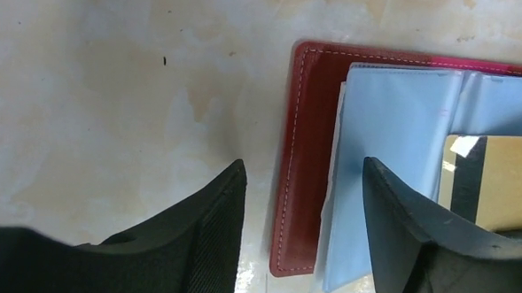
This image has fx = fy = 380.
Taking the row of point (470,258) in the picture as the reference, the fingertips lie above it.
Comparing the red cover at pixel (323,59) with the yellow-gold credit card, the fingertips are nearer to the red cover.
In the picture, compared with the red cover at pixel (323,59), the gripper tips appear lower.
